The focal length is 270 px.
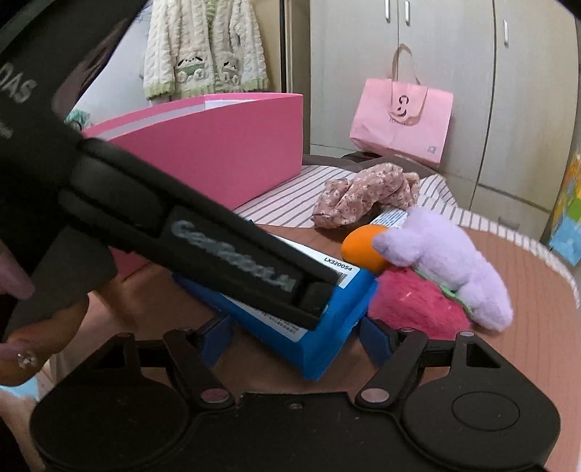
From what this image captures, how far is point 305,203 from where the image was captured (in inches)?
11.36

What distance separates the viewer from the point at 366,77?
803 mm

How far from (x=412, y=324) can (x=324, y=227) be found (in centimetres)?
12.6

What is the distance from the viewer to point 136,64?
1.07 meters

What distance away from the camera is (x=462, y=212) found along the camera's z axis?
0.936ft

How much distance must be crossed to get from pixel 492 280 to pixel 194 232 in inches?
6.62

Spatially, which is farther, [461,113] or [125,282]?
[461,113]

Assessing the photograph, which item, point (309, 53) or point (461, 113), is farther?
point (309, 53)

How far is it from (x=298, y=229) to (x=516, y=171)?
3.070 ft

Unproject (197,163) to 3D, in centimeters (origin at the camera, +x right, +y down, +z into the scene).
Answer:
(-8.4, -8.1, 21.4)

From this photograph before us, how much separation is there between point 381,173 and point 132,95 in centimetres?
165.1

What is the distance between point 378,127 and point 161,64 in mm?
827

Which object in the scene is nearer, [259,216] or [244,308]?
[244,308]

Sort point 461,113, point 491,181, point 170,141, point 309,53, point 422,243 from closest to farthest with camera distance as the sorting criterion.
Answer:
point 422,243, point 170,141, point 461,113, point 491,181, point 309,53

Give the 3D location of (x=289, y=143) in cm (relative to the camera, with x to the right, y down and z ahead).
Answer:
(-0.6, -14.0, 31.2)

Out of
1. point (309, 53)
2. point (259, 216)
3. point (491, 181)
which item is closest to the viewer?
point (259, 216)

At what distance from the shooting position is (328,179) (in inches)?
13.47

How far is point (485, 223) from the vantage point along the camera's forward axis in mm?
269

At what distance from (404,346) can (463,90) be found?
3.191 ft

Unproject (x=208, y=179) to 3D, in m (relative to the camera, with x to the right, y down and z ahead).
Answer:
(-0.078, -0.072, 0.233)

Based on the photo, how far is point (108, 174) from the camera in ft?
0.18

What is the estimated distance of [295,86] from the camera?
110.1 centimetres

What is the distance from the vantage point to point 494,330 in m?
0.15
